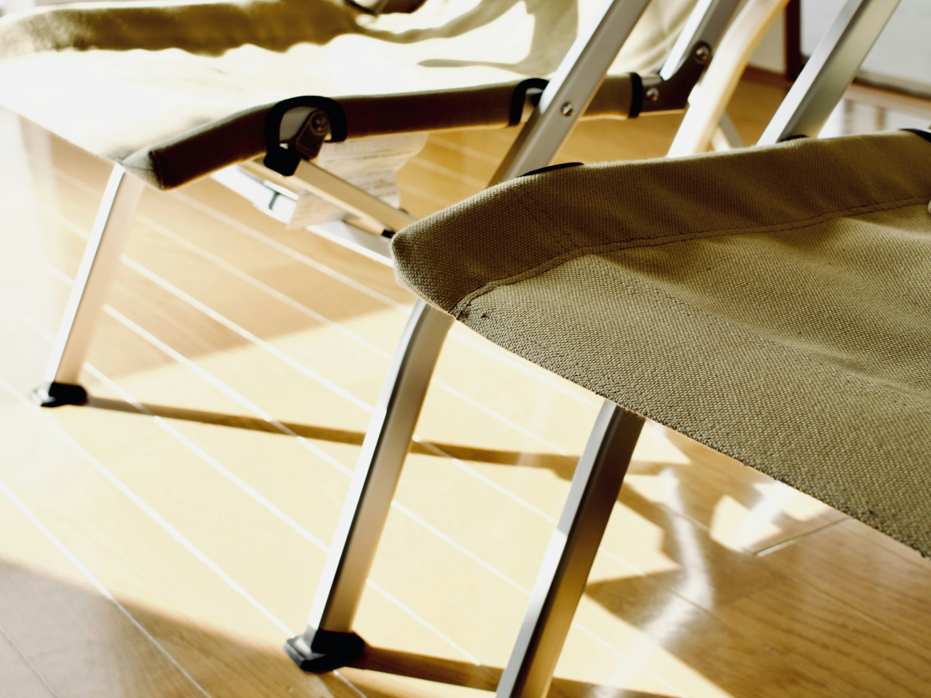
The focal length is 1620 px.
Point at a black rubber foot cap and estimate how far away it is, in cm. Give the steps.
Pixel: (325, 650)
Endpoints: (284, 651), (365, 648)
Size in pixels = sqrt((365 - 284)^2 + (651 - 648)^2) = 81 px
Physical size: about 5.2 cm
Depth = focal length * physical size / size in pixels = 1620 * 5.2 / 81 = 104.0 cm
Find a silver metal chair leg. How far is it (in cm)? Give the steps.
Pixel: (370, 495)
Endpoints: (313, 669), (433, 308)
Size in pixels = sqrt((433 - 313)^2 + (669 - 308)^2) = 380 px
Physical size: about 23.8 cm
Depth = focal length * physical size / size in pixels = 1620 * 23.8 / 380 = 101.5 cm
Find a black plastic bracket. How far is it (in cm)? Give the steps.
Pixel: (304, 133)
Endpoints: (263, 158), (340, 105)
Size in pixels = sqrt((340 - 263)^2 + (158 - 105)^2) = 93 px
Physical size: about 5.8 cm
Depth = focal length * physical size / size in pixels = 1620 * 5.8 / 93 = 101.0 cm
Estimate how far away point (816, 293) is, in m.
0.80
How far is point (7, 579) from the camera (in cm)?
111.1
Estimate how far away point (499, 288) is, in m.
0.77
